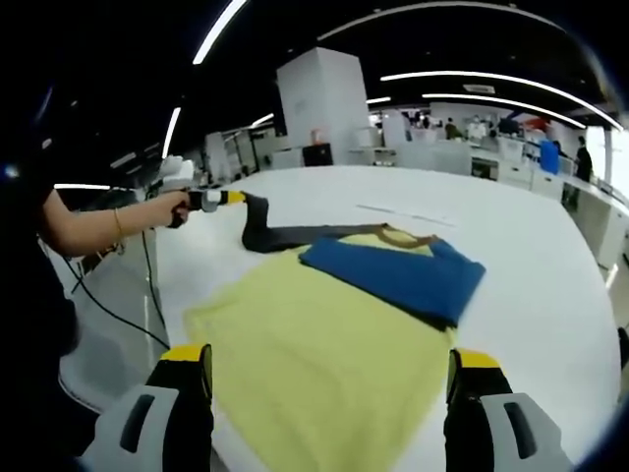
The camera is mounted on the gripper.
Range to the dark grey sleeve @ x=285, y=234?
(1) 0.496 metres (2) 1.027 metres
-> (1)
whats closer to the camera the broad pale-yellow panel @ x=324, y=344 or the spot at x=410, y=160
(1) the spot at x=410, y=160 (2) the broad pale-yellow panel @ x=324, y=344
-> (2)
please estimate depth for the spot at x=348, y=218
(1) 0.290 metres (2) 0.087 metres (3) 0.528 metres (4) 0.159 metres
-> (3)
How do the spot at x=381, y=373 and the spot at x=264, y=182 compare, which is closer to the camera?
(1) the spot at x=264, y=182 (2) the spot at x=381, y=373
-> (2)
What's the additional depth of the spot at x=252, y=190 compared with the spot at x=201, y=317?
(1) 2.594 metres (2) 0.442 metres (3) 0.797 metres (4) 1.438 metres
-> (3)
